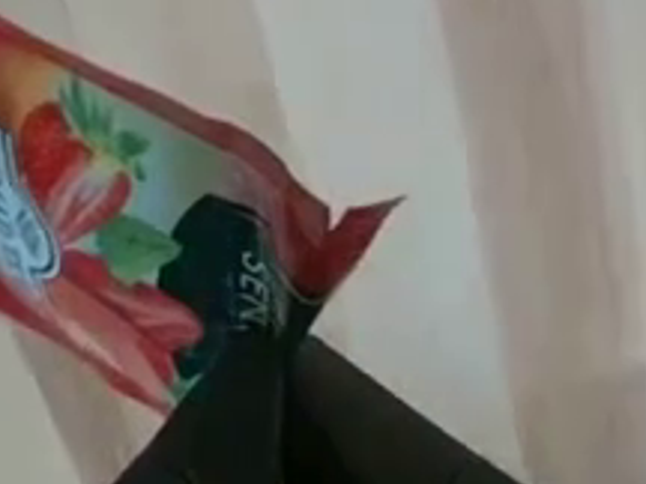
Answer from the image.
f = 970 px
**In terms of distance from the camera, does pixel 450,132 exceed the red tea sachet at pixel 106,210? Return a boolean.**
true

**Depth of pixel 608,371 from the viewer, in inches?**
12.2 inches

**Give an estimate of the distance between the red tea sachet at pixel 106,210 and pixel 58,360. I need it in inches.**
6.3 inches

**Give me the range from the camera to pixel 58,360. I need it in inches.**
10.4 inches

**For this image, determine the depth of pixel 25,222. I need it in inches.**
4.8 inches

